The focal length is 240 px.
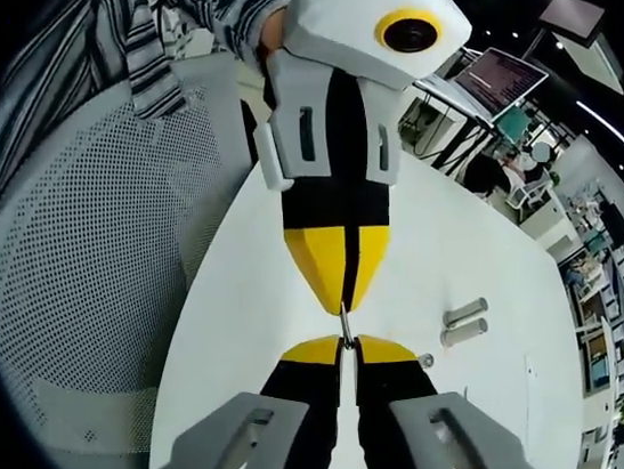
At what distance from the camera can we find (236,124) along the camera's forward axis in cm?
27.3

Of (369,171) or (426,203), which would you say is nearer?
(369,171)

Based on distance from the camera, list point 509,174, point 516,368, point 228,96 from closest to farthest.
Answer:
point 228,96 < point 516,368 < point 509,174

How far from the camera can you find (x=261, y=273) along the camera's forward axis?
0.239 metres

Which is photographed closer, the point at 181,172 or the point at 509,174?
the point at 181,172

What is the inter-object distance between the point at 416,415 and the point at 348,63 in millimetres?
136

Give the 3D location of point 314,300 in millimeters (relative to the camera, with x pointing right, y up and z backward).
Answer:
(2, -68, -242)

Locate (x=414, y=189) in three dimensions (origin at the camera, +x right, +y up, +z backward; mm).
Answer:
(197, 86, -431)

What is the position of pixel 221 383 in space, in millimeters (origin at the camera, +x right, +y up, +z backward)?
(-79, -126, -167)

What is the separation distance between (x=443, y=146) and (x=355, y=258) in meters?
2.213

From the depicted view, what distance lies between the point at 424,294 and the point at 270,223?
0.726 ft

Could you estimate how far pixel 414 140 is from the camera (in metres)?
2.219

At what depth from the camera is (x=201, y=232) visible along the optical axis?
0.262 metres

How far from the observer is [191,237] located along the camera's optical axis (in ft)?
0.804

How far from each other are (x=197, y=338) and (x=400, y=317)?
0.727 ft

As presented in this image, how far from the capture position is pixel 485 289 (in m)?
0.349

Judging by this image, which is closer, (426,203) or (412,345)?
(412,345)

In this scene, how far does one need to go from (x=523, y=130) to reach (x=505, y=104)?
1233 millimetres

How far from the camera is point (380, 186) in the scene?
0.389 feet

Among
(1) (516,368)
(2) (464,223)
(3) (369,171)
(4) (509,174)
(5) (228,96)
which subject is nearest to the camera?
(3) (369,171)

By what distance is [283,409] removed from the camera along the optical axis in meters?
0.052

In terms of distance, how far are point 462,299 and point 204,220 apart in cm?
38.1

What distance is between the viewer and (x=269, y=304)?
0.224 metres
